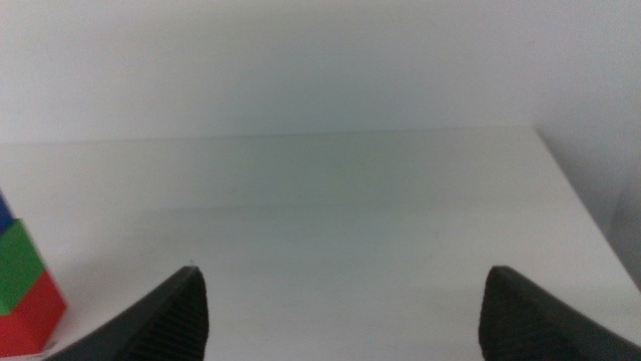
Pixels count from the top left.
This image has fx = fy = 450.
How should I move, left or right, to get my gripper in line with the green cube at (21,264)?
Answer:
Left, that's it.
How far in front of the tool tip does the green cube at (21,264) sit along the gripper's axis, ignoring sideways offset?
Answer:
About 19.6 centimetres along the axis.
